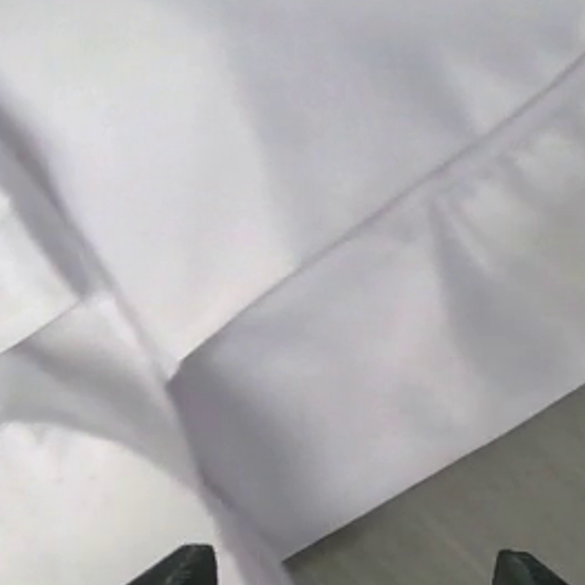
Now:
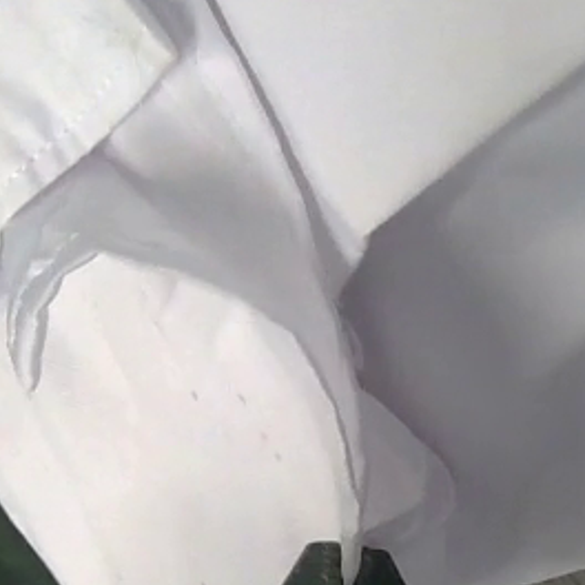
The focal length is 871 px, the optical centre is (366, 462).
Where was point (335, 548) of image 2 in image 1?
moved
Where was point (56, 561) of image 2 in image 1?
out of view
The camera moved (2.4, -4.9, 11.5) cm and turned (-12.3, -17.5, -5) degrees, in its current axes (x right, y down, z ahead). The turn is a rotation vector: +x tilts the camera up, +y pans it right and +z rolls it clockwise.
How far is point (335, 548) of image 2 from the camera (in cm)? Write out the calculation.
Match in image 1: it moved, so can't triangulate
Depth: about 14.1 cm
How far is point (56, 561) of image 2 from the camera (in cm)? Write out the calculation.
Match in image 1: out of view, so can't triangulate
Depth: about 24.5 cm
